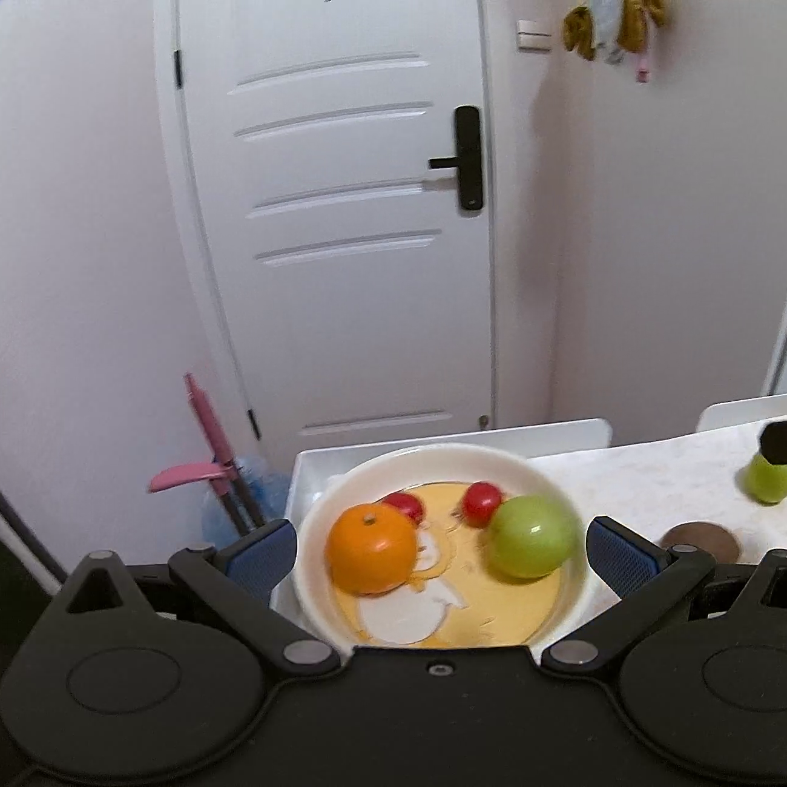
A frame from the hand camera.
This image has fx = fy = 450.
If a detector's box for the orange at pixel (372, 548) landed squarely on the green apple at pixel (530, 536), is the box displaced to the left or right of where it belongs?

Right.

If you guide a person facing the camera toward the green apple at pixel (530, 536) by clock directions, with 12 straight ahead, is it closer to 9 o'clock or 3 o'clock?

9 o'clock.

